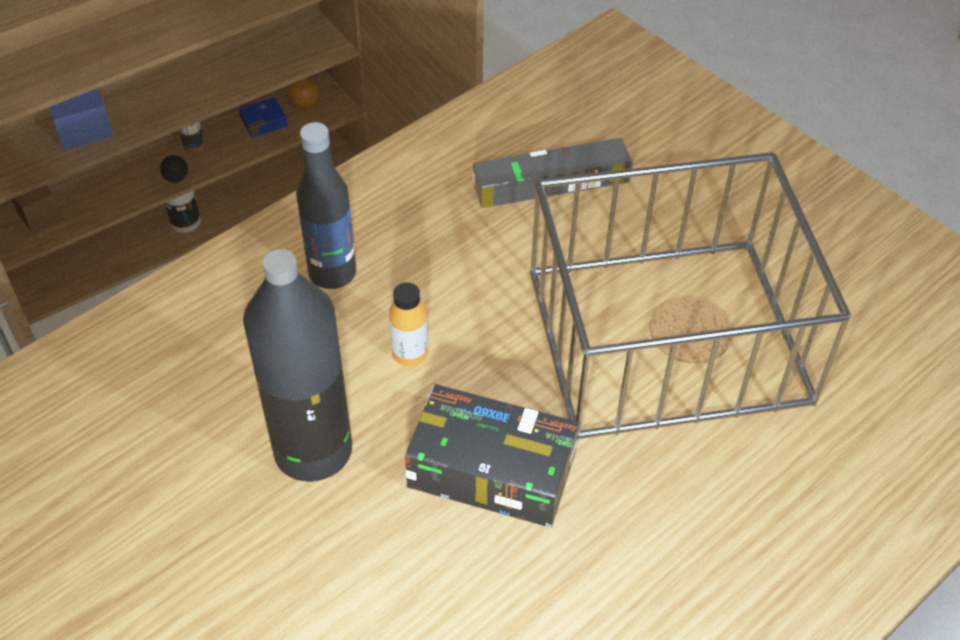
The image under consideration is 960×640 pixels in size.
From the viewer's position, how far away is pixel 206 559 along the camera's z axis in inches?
50.15

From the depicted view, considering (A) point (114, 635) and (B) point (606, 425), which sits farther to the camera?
(B) point (606, 425)

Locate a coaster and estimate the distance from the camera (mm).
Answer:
(687, 322), 1471 mm

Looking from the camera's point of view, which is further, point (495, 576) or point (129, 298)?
point (129, 298)

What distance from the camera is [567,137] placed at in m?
1.677

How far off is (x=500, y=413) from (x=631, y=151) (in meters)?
0.513

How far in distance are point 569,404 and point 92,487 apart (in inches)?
20.85

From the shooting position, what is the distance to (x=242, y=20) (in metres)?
2.337

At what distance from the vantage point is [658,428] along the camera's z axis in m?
1.380

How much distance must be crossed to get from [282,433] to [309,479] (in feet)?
0.281

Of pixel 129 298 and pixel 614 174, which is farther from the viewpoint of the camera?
pixel 129 298

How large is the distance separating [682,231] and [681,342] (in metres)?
0.282

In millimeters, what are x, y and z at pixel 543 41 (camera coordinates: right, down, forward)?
(161, -705, 3109)

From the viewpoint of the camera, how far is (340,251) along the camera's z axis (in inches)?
57.40

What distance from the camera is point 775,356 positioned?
1.445 metres

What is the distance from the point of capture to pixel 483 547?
1.285 metres

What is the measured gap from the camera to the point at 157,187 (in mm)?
2525

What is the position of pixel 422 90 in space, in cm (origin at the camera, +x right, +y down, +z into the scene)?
(-11.1, -44.4, 237.4)
